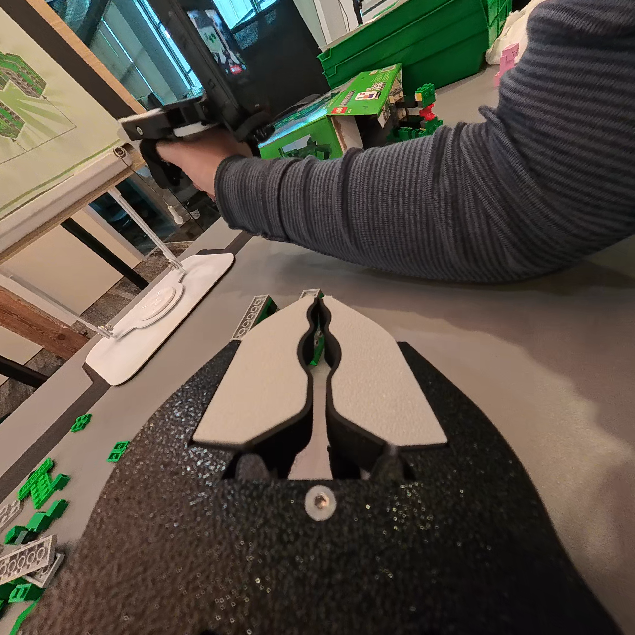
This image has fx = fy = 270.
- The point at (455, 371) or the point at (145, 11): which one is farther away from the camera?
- The point at (145, 11).
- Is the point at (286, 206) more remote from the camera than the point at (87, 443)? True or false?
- False.
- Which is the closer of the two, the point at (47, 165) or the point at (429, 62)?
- The point at (47, 165).
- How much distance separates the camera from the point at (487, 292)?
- 177 mm.
